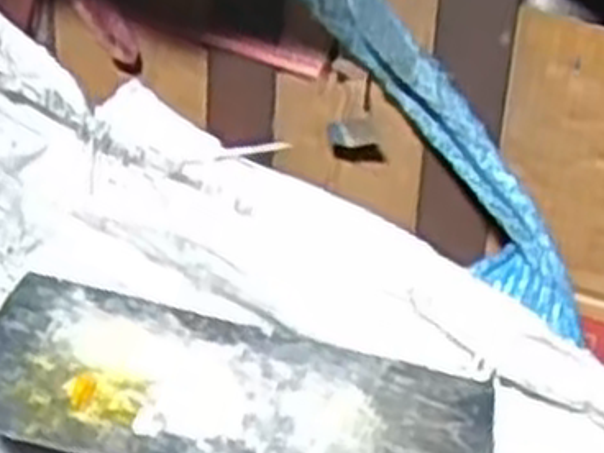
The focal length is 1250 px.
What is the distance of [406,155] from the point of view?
655 mm

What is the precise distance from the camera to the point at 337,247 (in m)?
0.603

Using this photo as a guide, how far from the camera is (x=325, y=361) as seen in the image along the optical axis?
602mm

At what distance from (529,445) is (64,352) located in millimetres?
228

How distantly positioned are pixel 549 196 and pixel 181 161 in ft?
0.612

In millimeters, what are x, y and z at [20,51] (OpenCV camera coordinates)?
(-134, -83, 606)

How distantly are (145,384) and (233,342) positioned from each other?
55mm

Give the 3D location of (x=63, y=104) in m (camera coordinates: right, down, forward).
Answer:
(-0.116, -0.059, 0.614)

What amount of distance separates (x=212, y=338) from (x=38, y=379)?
3.50 inches

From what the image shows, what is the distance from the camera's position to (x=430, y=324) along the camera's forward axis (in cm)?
60.1

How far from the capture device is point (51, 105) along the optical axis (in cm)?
61.3

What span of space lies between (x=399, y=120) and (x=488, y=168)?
0.064 metres

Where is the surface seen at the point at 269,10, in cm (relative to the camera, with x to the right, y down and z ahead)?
(-1.6, -10.8, 63.2)

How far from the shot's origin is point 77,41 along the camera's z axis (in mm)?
704

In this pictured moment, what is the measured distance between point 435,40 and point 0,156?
0.722 ft

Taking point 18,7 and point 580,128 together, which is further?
point 18,7

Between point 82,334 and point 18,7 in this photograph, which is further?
point 18,7

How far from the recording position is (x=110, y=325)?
0.597 m

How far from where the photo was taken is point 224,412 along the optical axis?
1.815 ft

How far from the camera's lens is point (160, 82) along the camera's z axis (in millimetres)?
704

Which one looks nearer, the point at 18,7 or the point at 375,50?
the point at 375,50
